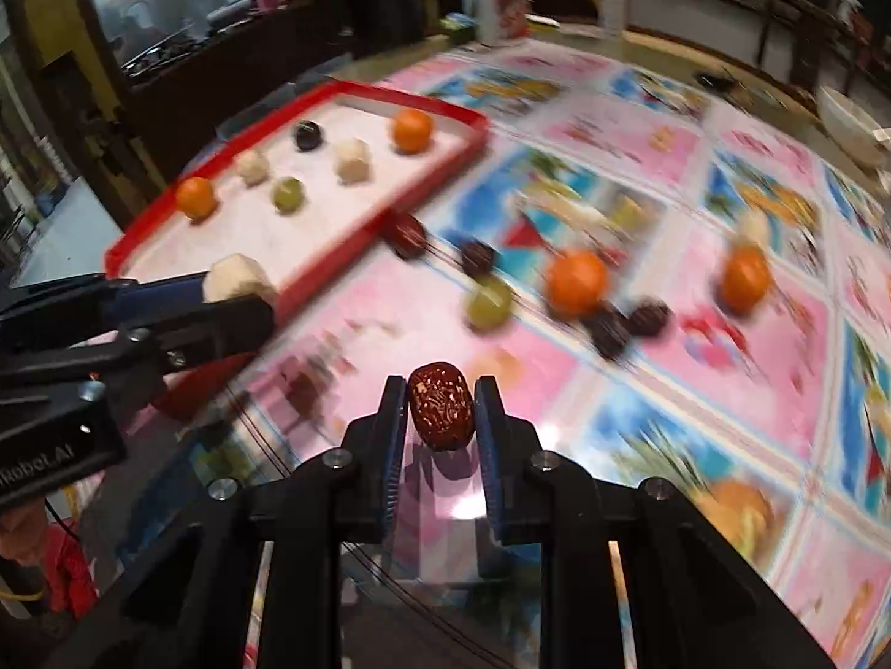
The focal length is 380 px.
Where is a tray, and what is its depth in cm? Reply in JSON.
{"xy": [332, 258], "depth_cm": 20.4}
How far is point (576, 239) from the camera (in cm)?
21.9
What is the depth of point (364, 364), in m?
0.19
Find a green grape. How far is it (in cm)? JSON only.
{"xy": [489, 304], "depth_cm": 17.7}
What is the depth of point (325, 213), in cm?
25.6
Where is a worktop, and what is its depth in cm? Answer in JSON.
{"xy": [748, 344], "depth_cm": 16.0}
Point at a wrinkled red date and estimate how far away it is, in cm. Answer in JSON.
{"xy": [440, 405], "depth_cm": 11.0}
